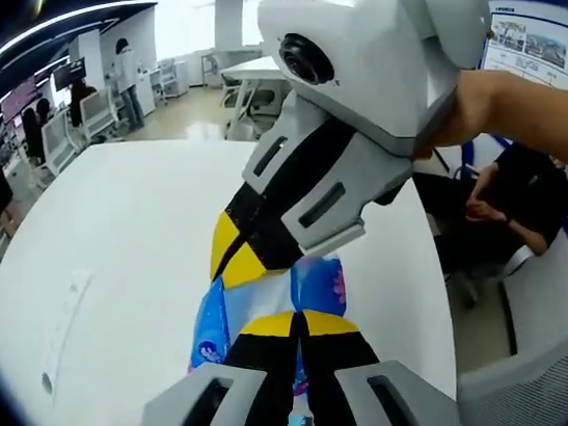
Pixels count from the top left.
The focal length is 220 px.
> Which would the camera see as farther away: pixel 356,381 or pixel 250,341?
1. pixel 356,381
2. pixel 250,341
2
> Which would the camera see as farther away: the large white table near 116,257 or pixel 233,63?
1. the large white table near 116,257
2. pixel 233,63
2
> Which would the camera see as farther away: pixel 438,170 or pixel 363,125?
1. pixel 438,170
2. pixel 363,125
1
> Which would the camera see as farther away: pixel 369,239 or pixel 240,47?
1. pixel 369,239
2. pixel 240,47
2
